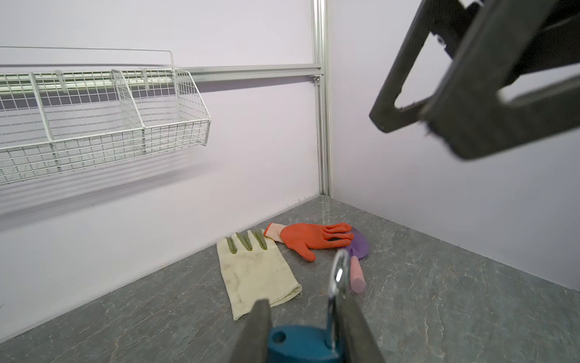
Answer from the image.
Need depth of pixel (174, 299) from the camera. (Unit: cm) 50.7cm
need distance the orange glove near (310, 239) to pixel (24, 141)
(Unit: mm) 549mm
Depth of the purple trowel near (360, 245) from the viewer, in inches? 22.8in
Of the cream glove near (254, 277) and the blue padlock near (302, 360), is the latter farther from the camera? No
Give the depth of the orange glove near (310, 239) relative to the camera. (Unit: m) 0.615m
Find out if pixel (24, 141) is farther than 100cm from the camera No
